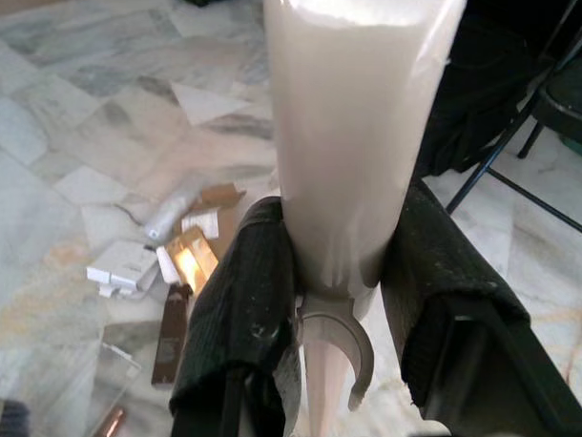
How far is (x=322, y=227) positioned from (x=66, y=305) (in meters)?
0.94

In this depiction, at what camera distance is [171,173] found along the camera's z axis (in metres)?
1.08

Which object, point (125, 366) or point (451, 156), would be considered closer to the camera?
point (125, 366)

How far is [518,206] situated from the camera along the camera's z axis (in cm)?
106.5

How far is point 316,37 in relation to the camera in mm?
80

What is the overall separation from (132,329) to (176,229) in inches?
9.66

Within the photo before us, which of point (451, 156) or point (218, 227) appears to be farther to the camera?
point (451, 156)

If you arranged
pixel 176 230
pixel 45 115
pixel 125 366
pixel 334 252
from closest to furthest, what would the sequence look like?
pixel 334 252
pixel 125 366
pixel 176 230
pixel 45 115

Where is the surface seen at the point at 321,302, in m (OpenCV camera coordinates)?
(0.006, 0.018, 0.081)

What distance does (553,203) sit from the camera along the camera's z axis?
1079mm

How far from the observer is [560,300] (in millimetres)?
893

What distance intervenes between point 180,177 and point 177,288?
360 millimetres

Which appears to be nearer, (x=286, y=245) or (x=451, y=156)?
(x=286, y=245)

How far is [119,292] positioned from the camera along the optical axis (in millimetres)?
853

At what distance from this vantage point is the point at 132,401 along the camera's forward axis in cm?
73.6

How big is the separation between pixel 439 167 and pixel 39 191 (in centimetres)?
108.4

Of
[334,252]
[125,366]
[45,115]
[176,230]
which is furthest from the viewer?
[45,115]

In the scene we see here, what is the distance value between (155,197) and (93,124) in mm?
382

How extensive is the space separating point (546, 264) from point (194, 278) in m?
0.85

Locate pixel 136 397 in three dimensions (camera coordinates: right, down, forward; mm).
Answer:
(-295, 342, 739)

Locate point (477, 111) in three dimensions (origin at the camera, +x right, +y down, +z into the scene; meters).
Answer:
(0.468, -0.269, 0.964)

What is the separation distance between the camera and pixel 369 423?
717mm

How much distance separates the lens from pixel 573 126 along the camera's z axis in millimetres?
651
